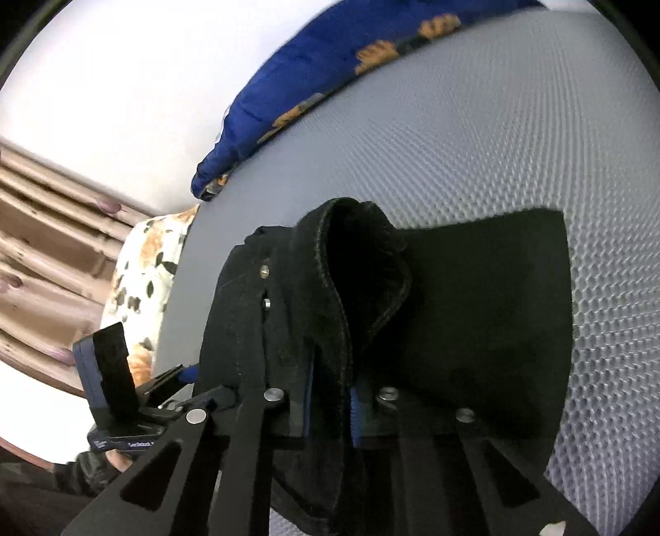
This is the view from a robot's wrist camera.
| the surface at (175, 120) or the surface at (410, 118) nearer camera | the surface at (410, 118) |
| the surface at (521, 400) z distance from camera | 81 millimetres |
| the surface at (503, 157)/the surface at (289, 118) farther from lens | the surface at (289, 118) |
